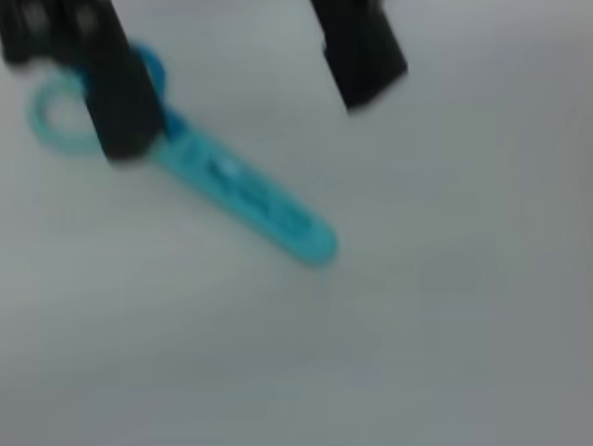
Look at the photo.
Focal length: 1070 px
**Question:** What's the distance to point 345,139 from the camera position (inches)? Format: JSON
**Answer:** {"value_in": 14.7}

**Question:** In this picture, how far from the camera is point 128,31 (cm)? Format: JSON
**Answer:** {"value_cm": 40.2}

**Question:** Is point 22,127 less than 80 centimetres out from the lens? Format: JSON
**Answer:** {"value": true}

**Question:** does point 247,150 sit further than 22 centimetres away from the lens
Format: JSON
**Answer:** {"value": true}

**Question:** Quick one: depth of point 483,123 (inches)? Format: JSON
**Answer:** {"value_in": 14.7}

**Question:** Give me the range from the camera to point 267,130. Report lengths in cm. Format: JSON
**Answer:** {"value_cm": 37.5}

